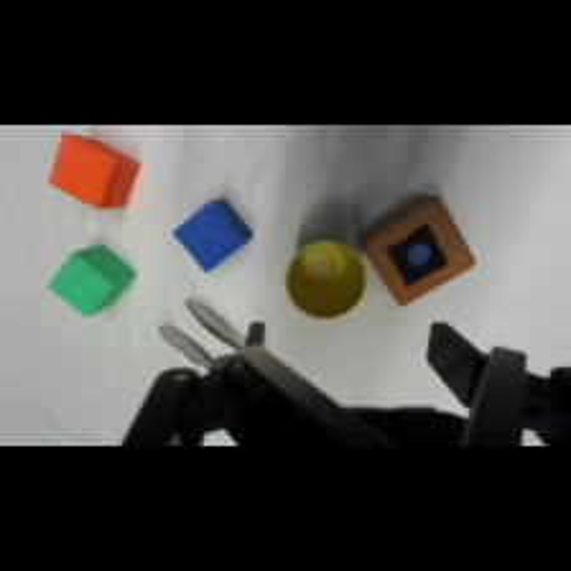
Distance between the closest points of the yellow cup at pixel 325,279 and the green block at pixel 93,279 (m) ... 0.192
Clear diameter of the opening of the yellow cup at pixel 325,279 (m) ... 0.069
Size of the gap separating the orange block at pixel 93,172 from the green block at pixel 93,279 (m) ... 0.053
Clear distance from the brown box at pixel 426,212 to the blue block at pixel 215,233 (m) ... 0.116
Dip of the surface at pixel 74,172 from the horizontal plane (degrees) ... 1
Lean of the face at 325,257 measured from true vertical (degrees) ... 86
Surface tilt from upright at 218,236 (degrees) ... 89
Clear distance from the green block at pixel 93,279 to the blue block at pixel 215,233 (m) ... 0.091
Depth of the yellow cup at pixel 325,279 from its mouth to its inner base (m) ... 0.073
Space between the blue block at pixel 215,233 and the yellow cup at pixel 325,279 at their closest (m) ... 0.050
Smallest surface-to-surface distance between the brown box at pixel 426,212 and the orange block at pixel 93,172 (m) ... 0.253
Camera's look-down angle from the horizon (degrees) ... 74
